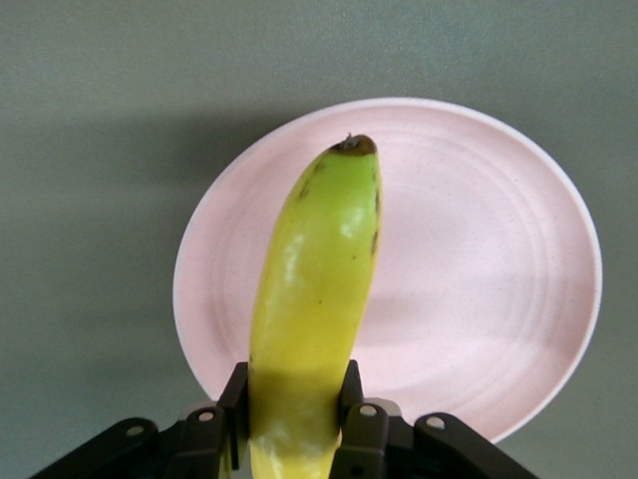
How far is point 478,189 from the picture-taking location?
17.3 centimetres

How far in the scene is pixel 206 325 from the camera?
0.19 meters

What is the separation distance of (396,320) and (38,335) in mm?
201

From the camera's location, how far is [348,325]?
12.9 centimetres

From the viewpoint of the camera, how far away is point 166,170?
18.2cm

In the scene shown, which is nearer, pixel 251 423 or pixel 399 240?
pixel 251 423

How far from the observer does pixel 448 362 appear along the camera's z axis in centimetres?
20.7

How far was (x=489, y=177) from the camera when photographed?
0.554 feet

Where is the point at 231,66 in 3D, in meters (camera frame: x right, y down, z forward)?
(-0.039, -0.075, 0.165)

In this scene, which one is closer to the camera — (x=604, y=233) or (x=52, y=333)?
(x=604, y=233)

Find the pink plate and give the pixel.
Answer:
(478, 290)

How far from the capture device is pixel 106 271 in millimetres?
202

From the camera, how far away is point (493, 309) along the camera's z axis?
0.20 meters

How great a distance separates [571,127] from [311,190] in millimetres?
131

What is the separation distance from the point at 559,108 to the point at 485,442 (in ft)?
0.47

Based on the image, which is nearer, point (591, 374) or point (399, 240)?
point (399, 240)

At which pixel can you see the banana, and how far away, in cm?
(314, 298), 12.1 cm

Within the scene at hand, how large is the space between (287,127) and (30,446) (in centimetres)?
26.6

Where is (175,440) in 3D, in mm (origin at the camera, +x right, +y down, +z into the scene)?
(-42, 58, 111)
